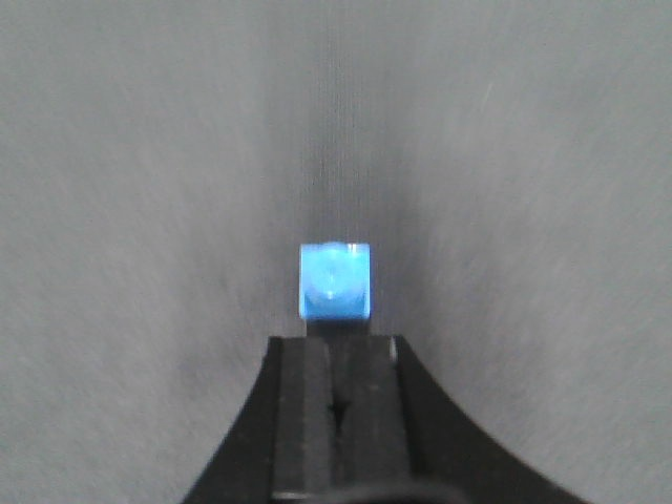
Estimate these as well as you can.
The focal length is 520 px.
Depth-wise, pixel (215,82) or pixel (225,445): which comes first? Pixel (225,445).
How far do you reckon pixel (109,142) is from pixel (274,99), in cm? Somewhere around 9.3cm.
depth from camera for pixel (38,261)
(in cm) Estimated at 27.3cm.
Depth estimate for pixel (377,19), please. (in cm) The depth is 30.4cm.
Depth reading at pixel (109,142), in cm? Roughly 28.9cm from the viewpoint.
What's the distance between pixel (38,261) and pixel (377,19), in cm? About 22.8cm, straight-line.
